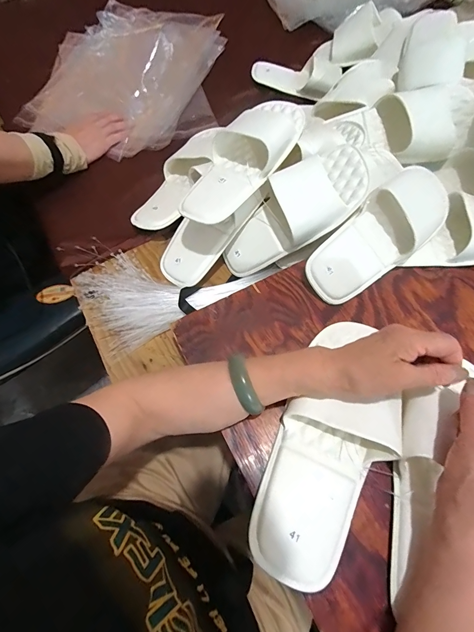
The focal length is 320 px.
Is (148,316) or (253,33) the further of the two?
(253,33)

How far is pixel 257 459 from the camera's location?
0.344 m

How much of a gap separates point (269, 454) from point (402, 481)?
0.136 metres

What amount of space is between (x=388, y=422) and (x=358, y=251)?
0.224 m

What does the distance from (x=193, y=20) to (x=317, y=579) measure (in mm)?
1005

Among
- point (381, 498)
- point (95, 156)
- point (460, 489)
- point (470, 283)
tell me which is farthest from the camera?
point (95, 156)

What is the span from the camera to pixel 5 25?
1120mm

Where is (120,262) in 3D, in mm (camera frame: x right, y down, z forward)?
(-183, -84, 505)

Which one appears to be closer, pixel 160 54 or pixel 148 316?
pixel 148 316

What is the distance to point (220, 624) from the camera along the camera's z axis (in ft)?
0.936

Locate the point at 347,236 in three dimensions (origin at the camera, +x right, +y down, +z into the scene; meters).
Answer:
(0.149, -0.107, 0.431)

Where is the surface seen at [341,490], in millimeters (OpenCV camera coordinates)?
(104, 174, 320)

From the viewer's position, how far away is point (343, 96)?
1.880ft

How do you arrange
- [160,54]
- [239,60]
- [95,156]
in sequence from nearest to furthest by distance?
[95,156] → [160,54] → [239,60]

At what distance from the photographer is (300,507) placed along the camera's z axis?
31.2cm

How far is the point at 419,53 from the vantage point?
21.26 inches

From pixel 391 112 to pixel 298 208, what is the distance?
25.4 centimetres

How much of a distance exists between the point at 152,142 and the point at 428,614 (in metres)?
0.777

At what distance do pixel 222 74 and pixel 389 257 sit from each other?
0.643 meters

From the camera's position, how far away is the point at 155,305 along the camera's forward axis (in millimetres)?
463

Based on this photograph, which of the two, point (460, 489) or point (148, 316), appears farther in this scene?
point (148, 316)

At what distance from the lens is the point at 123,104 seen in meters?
0.675

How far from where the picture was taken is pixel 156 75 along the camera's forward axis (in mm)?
696
